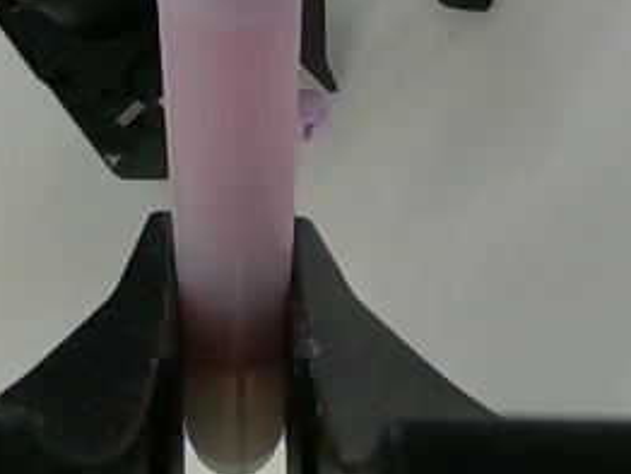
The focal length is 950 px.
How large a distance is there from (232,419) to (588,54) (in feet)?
1.04

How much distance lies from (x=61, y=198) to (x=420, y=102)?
172mm

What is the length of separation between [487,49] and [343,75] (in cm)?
6.5

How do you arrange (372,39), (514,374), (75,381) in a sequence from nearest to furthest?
(75,381), (514,374), (372,39)

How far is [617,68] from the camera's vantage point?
15.49 inches

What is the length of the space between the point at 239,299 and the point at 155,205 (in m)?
0.32

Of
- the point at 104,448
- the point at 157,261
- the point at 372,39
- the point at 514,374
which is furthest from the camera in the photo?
the point at 372,39

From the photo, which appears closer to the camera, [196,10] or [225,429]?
[196,10]

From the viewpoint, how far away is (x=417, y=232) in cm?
39.2

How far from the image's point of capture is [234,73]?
3.55 inches

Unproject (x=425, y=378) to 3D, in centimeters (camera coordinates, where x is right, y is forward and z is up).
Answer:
(1.0, 9.0, -1.3)

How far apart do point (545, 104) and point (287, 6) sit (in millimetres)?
325

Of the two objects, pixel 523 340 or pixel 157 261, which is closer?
pixel 157 261

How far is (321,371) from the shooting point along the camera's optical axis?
90 mm

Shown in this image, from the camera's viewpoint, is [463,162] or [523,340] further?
[463,162]

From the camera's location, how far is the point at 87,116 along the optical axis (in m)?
0.35

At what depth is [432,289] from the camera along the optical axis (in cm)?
38.2

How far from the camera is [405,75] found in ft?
1.36

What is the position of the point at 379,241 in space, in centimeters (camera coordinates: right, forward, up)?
(2.6, 39.4, -0.1)

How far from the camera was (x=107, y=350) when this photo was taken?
0.10m

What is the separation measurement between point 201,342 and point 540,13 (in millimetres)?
332

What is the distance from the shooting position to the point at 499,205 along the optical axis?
1.269 feet

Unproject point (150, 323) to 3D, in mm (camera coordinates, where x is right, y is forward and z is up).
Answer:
(-18, 102, -9)
